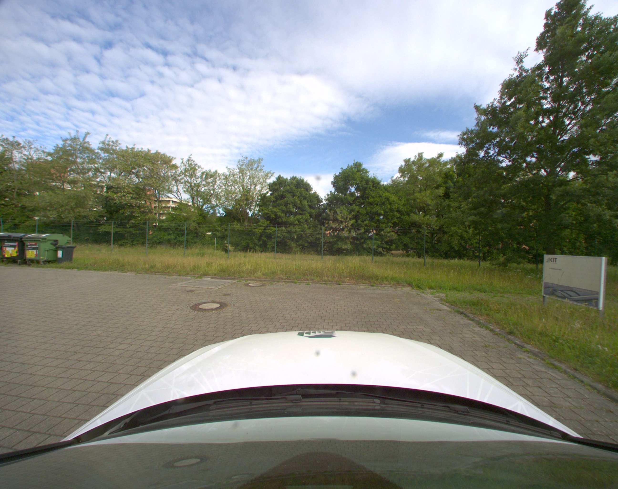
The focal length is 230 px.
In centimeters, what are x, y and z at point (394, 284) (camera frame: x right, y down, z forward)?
(288, 144, 816)

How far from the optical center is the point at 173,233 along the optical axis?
92.3 ft

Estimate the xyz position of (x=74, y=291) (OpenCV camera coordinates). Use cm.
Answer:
(-635, 127, 615)

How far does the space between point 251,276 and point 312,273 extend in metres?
2.35

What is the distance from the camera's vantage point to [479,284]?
8378mm

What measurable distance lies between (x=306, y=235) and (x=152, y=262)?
16834mm

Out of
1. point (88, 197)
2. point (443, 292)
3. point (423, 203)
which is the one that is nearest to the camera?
point (443, 292)

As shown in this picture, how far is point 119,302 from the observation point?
211 inches

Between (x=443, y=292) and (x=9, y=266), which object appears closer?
(x=443, y=292)

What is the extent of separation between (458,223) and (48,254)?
62.5ft

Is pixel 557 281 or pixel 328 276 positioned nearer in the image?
pixel 557 281

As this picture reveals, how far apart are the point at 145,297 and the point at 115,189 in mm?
33891

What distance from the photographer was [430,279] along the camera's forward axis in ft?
28.6

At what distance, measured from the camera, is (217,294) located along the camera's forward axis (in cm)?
644

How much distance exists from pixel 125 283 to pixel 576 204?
52.6 ft

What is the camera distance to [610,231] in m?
9.52

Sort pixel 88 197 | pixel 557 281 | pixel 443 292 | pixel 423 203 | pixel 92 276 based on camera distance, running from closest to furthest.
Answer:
pixel 557 281
pixel 443 292
pixel 92 276
pixel 423 203
pixel 88 197

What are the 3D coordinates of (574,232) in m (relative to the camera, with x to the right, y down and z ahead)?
(12.98, -0.51, 11.51)

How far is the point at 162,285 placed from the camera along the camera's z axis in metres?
7.19

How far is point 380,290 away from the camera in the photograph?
24.3 feet

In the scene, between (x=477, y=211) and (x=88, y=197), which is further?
(x=88, y=197)

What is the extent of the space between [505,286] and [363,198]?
19.8 meters

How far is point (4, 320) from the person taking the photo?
410 centimetres
